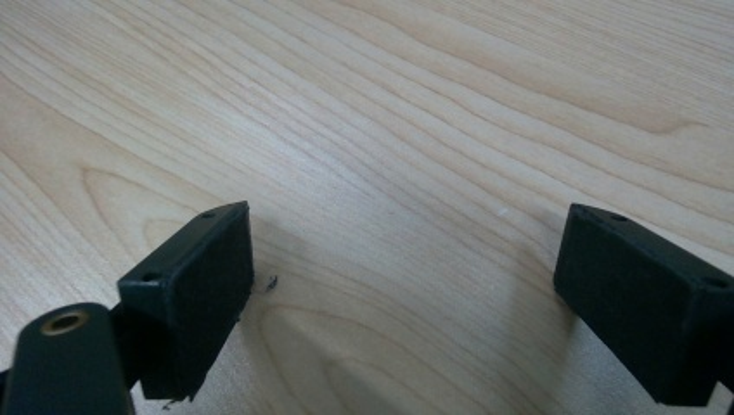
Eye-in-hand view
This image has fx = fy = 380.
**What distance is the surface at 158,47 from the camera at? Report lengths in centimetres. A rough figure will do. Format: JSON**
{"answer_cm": 14}

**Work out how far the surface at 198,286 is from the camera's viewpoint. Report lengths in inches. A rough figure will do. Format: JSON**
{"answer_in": 3}

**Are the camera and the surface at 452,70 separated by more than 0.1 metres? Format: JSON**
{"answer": true}

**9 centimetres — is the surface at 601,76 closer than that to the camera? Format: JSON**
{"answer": false}

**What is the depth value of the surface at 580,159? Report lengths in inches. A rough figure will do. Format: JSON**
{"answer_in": 5}

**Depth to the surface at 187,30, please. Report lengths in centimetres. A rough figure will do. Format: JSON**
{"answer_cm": 15}

